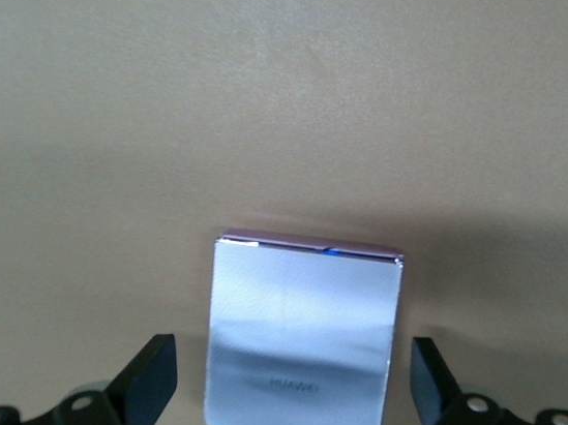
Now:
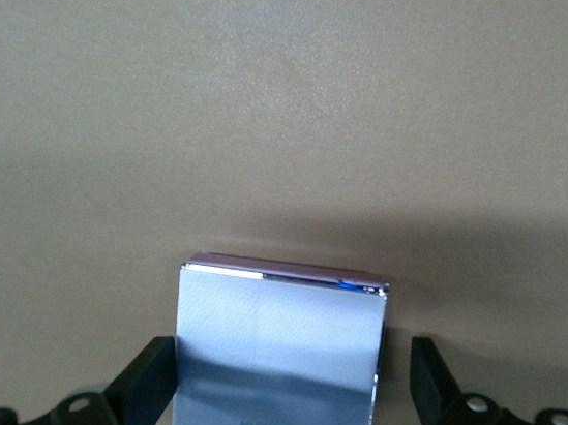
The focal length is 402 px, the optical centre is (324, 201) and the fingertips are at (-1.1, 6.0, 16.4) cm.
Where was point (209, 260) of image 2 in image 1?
[242, 234]
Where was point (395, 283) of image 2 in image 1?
[408, 266]
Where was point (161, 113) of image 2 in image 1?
[197, 100]
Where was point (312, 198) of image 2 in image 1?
[334, 179]
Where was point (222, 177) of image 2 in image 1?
[252, 159]
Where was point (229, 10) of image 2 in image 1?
[260, 8]
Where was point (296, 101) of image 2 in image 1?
[320, 91]
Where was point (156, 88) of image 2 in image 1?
[193, 78]
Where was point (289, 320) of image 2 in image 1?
[315, 288]
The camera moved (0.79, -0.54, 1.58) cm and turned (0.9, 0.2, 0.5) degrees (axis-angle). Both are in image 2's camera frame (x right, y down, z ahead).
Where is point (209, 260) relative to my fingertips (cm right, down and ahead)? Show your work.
Match in image 1: (242, 234)
Lens distortion: small
Without the rotation = (242, 234) rotated by (-0.9, -0.2, -0.5) degrees = (241, 241)
Shift in x = 241 − 209 = 32 px
Pixels from centre = 241 − 324 = -83 px
Depth = (focal length × move right − pixels from centre × move ahead) ÷ shift = (402 × 0.79 − (-83) × 1.58) ÷ 32 = (317.58 − (-131.14)) ÷ 32 = 448.72 ÷ 32 = 14.0 cm
Right of the camera = (x − centre x) × depth ÷ focal length = (209 − 324) × 14.0 ÷ 402 = -4.0 cm
Down from the camera = (y − centre y) × depth ÷ focal length = (260 − 201) × 14.0 ÷ 402 = 2.1 cm
Offset = (right, down, depth) − fingertips = (-4.0, 2.1, 14.0) − (-1.1, 6.0, 16.4) = (-2.9, -3.9, -2.4) cm
Between the fingers? no
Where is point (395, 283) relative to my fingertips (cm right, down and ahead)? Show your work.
Match in image 1: (408, 266)
Lens distortion: small
Without the rotation = (408, 266) rotated by (-0.9, -0.2, -0.5) degrees = (407, 272)
Shift in x = 407 − 395 = 12 px
Pixels from centre = 407 − 324 = 83 px
Depth = (focal length × move right − pixels from centre × move ahead) ÷ shift = (402 × 0.79 − 83 × 1.58) ÷ 12 = (317.58 − 131.14) ÷ 12 = 186.44 ÷ 12 = 15.5 cm
Right of the camera = (x − centre x) × depth ÷ focal length = (395 − 324) × 15.5 ÷ 402 = 2.7 cm
Down from the camera = (y − centre y) × depth ÷ focal length = (283 − 201) × 15.5 ÷ 402 = 3.2 cm
Offset = (right, down, depth) − fingertips = (2.7, 3.2, 15.5) − (-1.1, 6.0, 16.4) = (3.8, -2.8, -0.9) cm
Between the fingers? no
